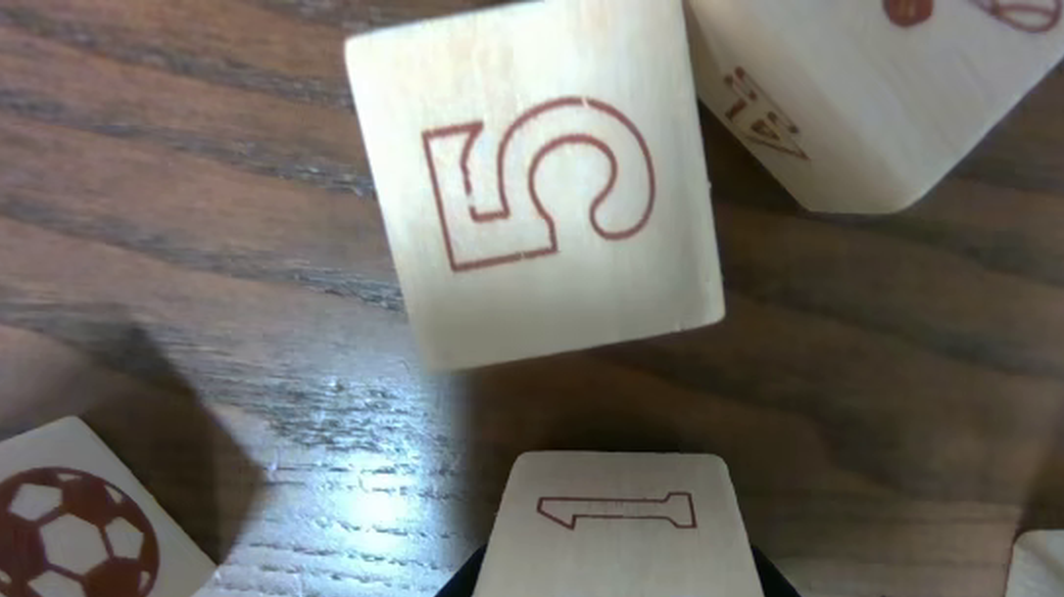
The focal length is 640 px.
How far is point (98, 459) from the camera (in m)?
0.087
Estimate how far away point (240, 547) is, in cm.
9.5
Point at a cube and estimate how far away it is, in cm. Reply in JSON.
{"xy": [857, 87], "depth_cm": 5.5}
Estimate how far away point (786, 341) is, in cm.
9.0
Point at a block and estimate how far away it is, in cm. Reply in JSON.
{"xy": [526, 100], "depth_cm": 5.3}
